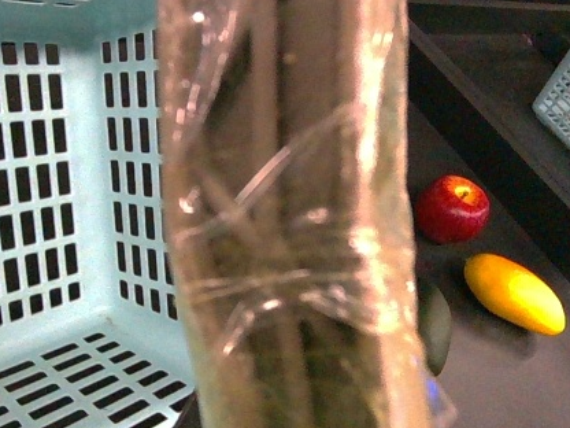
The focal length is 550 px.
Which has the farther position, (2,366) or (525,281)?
(525,281)

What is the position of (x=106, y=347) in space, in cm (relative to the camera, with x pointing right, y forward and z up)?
(-11.0, 33.0, -8.2)

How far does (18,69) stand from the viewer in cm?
29.5

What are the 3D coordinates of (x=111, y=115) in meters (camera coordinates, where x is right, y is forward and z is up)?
(-0.105, 0.322, 0.059)

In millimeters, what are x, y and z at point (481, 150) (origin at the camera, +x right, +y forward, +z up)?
(279, 808, 91)

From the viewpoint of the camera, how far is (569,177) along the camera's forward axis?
904 millimetres

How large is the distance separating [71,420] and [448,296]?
1.591 feet

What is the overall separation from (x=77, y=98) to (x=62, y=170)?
0.149ft

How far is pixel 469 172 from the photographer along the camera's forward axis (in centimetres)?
81.1

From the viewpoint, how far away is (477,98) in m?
0.823

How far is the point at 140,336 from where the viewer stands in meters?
0.333

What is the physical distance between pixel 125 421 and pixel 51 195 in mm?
144

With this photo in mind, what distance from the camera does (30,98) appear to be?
30.4 centimetres

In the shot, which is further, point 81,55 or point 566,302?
point 566,302

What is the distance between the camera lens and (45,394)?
0.282 metres

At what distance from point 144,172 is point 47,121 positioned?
66 mm

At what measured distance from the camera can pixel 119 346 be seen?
0.330 metres

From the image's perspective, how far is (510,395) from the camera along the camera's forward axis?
607 millimetres

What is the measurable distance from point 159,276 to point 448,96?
63.2cm

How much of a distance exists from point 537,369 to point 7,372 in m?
0.569
